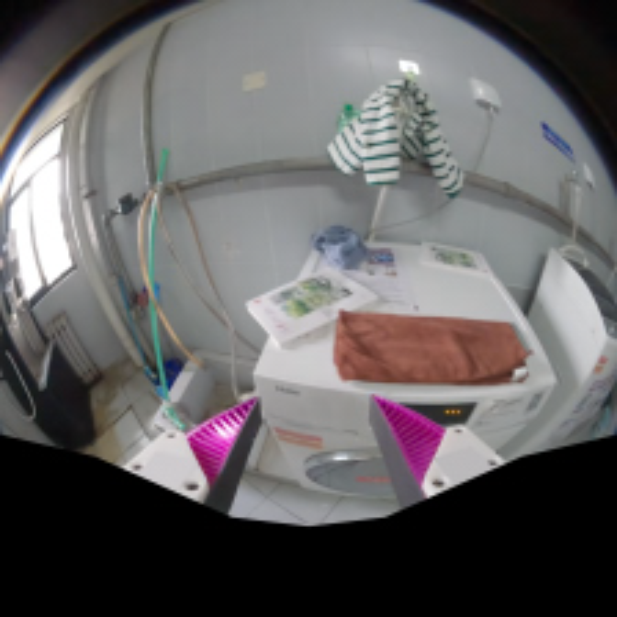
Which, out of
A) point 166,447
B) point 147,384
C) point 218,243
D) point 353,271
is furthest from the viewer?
point 147,384

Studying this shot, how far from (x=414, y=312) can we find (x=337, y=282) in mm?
190

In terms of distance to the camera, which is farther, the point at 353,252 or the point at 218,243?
the point at 218,243

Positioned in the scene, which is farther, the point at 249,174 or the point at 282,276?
the point at 282,276

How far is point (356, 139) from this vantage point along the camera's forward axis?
1.724 ft

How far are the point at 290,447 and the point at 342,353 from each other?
0.286 metres

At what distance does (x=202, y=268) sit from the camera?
41.24 inches

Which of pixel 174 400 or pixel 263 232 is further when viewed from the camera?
pixel 174 400

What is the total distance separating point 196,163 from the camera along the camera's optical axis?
76.5 centimetres

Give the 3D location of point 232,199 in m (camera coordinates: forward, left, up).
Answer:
(0.836, 0.295, 0.419)

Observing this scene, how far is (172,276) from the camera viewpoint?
1125mm

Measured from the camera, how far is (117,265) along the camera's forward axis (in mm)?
1167

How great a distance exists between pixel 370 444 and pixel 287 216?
761 mm

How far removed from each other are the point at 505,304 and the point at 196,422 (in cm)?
155.5

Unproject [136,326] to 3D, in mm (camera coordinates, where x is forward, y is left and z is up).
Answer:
(1430, 1267, -136)

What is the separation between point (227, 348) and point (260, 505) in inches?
35.45

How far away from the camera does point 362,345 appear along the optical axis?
37.5cm

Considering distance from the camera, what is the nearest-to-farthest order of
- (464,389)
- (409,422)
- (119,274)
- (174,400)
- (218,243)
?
(409,422) → (464,389) → (218,243) → (174,400) → (119,274)

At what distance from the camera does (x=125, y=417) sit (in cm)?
122.1

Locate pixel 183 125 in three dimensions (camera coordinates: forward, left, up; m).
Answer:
(0.662, 0.521, 0.756)

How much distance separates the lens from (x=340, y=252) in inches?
24.88

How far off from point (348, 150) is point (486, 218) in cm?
54.4

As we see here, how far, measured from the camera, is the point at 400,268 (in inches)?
24.34
